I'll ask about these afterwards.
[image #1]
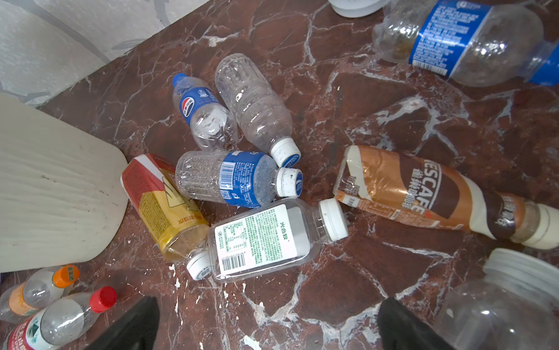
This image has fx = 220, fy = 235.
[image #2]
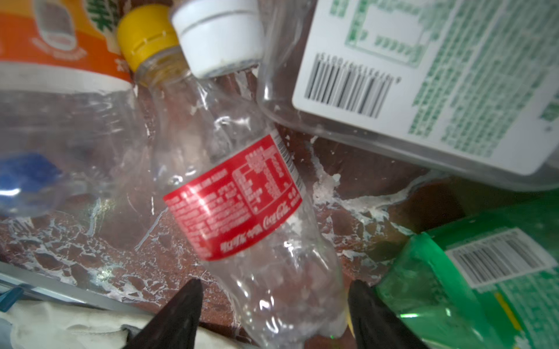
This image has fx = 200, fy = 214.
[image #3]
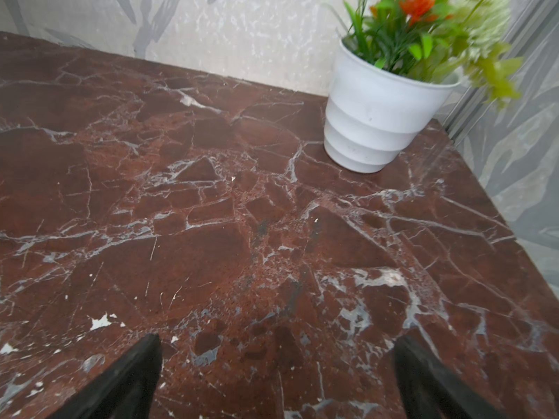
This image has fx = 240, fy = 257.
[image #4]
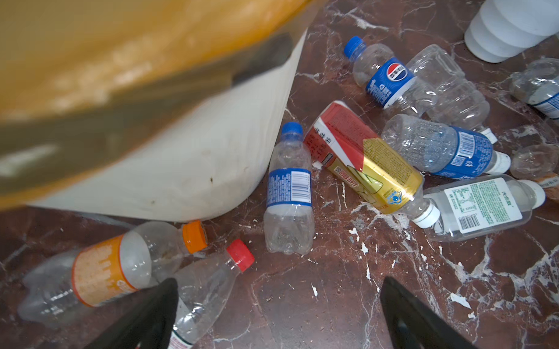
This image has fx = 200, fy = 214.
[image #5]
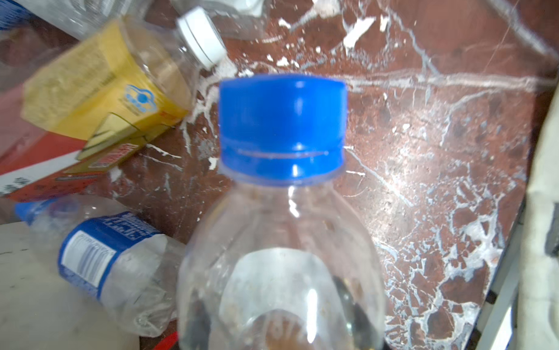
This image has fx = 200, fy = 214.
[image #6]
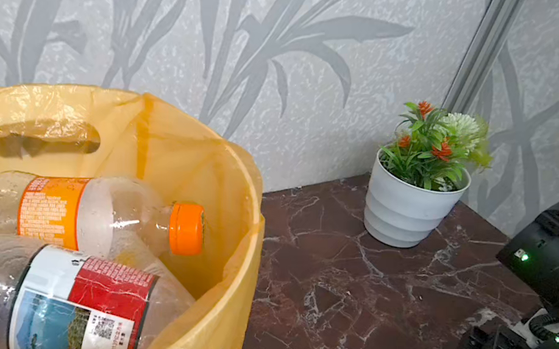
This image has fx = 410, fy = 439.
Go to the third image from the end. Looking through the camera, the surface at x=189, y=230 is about 22 centimetres away.
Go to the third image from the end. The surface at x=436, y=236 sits 27 centimetres from the camera.
